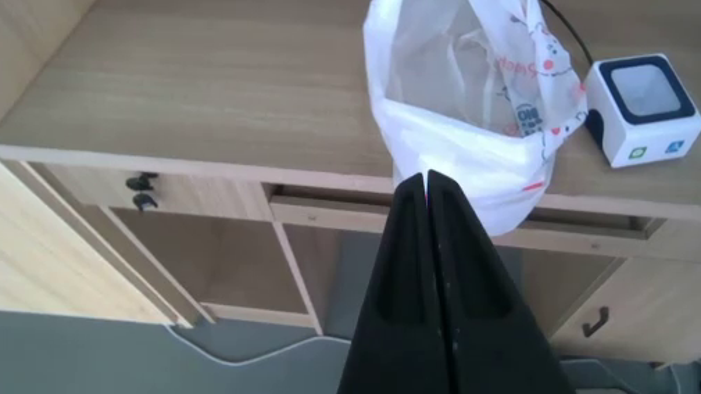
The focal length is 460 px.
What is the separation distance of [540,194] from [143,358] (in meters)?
0.927

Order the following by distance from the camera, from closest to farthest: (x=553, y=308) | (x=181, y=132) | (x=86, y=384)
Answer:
(x=181, y=132), (x=553, y=308), (x=86, y=384)

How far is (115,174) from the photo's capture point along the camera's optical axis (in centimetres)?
54.1

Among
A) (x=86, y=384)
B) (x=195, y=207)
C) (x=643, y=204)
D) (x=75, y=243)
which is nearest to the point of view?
(x=643, y=204)

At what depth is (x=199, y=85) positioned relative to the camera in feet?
1.813

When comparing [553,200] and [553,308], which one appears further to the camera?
[553,308]

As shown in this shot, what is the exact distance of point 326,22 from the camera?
2.019 feet

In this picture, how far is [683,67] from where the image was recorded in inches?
21.96

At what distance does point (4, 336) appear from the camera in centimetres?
105.7

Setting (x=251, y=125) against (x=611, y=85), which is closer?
(x=611, y=85)

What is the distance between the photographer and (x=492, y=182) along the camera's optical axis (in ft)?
1.287

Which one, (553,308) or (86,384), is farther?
(86,384)

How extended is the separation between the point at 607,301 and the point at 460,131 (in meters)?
0.461

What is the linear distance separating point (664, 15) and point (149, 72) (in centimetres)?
69.0

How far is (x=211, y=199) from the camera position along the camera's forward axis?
0.563m

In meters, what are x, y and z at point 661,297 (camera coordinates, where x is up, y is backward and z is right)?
(-0.146, -0.626, 0.451)

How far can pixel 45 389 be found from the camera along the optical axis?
0.983 m

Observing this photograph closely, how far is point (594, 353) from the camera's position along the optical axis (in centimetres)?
85.9

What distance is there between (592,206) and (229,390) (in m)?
0.816

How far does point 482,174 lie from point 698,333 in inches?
24.92

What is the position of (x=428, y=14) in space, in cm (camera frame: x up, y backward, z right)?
(21.9, -54.4, 9.4)

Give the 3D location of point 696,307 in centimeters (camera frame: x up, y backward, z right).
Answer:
(-16.6, -64.5, 52.0)

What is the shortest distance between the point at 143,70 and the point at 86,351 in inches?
29.43
